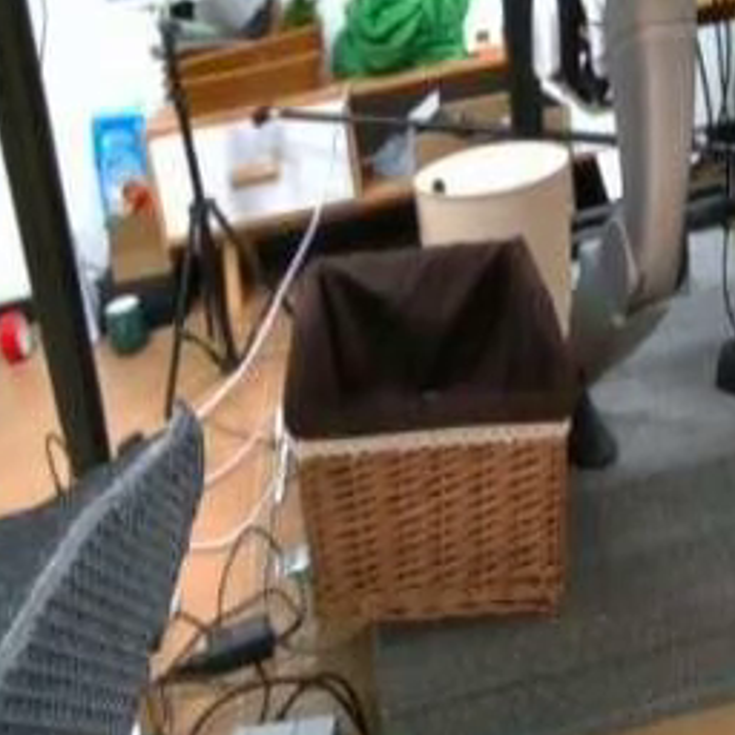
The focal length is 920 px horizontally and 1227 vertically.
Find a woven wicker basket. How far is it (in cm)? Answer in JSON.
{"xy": [434, 526], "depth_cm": 104.2}
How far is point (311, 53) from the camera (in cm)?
226.2
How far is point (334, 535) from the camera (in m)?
1.033
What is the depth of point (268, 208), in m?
2.322
